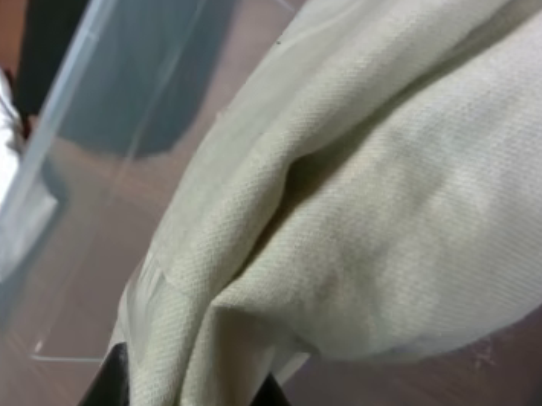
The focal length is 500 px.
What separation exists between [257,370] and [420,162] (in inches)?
1.73

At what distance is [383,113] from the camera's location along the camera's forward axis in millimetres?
87

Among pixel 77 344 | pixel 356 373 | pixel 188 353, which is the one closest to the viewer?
pixel 188 353

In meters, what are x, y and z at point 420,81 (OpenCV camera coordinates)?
(0.025, -0.021, 0.089)

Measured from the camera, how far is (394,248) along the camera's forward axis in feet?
0.292

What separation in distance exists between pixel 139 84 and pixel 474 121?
0.142 meters

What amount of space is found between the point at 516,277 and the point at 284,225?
44mm

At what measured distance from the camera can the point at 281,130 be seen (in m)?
0.080

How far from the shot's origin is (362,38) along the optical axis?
0.084 metres

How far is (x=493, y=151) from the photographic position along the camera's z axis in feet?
0.296

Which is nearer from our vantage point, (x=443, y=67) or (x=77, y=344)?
(x=443, y=67)

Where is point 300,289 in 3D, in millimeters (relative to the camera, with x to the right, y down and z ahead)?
(4, 14, 83)

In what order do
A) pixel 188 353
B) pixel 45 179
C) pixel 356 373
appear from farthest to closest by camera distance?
pixel 356 373 → pixel 45 179 → pixel 188 353

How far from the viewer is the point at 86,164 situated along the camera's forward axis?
0.192m

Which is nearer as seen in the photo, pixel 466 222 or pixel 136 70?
pixel 466 222

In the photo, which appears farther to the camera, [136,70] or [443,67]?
[136,70]

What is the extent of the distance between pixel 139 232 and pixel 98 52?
0.162 meters

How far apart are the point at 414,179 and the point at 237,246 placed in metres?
0.033

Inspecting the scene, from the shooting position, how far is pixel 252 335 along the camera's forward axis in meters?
0.082

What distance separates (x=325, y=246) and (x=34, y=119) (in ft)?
1.187

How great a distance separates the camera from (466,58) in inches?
3.63

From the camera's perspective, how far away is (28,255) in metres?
0.186

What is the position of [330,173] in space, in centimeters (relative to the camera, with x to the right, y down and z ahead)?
(1.0, -0.5, 8.6)
